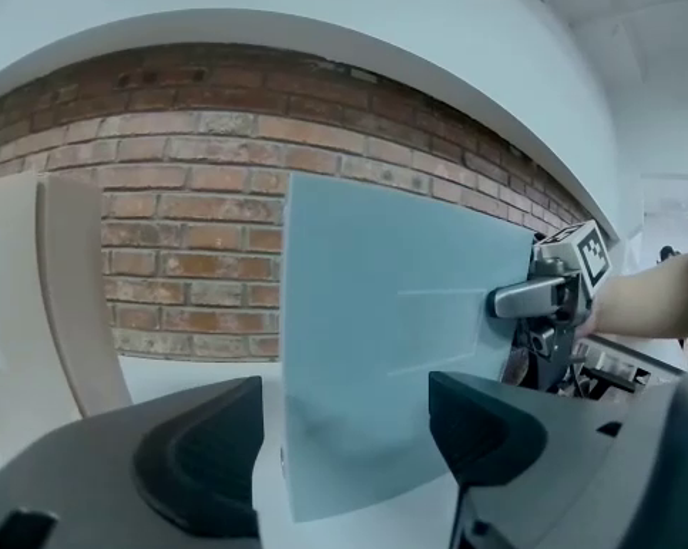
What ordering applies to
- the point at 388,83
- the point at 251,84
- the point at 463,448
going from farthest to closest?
the point at 388,83 → the point at 251,84 → the point at 463,448

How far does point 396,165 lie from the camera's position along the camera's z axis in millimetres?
476

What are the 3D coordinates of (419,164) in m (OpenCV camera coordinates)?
(0.191, -0.281, 0.494)

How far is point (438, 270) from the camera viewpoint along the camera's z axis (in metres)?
0.149

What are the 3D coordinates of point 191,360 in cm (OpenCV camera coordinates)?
(-34.2, 19.5, 40.8)

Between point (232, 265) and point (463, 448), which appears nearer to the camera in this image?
point (463, 448)

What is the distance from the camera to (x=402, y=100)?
447mm

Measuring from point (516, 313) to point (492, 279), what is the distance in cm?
3.9

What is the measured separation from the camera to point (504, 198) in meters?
0.615

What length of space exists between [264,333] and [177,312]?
192mm

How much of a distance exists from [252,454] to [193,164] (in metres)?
0.479

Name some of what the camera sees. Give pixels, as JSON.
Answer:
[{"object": "box", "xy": [381, 320]}]

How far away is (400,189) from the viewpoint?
491mm

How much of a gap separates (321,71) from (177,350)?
70.6cm

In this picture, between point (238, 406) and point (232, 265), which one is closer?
point (238, 406)

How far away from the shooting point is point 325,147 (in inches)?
16.52

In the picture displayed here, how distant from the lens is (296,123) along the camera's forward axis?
39.1 cm

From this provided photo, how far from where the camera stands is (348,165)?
44.2cm
